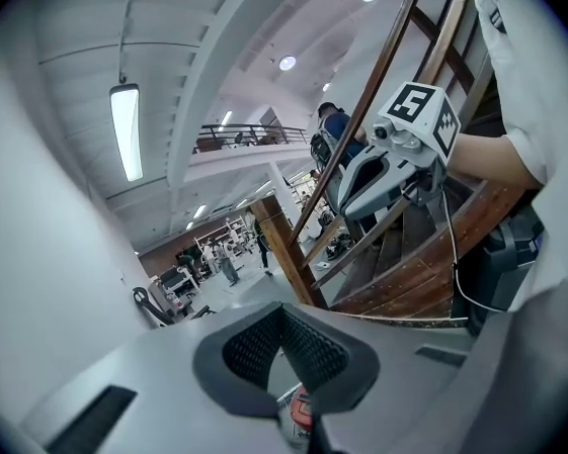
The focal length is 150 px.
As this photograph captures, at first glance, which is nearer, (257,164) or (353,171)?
(353,171)

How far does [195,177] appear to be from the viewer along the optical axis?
8.464 ft

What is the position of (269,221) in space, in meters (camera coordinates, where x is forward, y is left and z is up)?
(1.101, 0.103, 0.037)

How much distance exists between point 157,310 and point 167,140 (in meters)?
1.996

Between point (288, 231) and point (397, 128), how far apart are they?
40.49 inches

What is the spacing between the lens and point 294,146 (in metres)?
4.759

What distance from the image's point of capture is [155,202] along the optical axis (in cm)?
296.4

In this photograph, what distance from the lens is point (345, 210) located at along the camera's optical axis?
0.646ft

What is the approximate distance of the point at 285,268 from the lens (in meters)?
1.223

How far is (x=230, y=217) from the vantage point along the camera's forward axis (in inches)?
236.68

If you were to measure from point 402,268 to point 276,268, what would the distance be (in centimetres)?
293.6

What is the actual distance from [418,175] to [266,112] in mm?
7108

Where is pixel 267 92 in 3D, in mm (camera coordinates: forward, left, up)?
(4444, 552, 4832)

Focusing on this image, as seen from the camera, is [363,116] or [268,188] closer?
[363,116]

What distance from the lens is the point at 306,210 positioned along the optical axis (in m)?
0.922

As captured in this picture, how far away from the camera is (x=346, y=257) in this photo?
884 mm

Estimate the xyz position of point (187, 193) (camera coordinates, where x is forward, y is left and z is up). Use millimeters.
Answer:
(3636, 2560, 907)

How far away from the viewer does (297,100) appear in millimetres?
5577

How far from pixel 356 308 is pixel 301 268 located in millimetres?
592

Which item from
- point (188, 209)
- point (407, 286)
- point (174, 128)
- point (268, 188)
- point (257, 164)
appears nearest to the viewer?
point (407, 286)

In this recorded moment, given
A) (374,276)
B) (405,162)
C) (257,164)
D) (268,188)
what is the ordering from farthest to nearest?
1. (268,188)
2. (257,164)
3. (374,276)
4. (405,162)

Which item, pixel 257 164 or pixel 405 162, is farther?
pixel 257 164

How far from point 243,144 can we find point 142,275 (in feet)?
12.865
